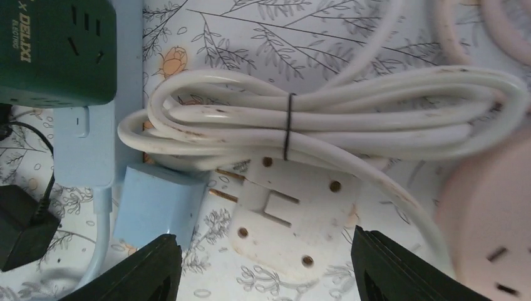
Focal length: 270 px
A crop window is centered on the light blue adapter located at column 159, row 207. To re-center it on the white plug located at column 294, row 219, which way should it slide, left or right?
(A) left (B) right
B
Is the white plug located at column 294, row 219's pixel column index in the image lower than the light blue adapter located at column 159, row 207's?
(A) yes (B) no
B
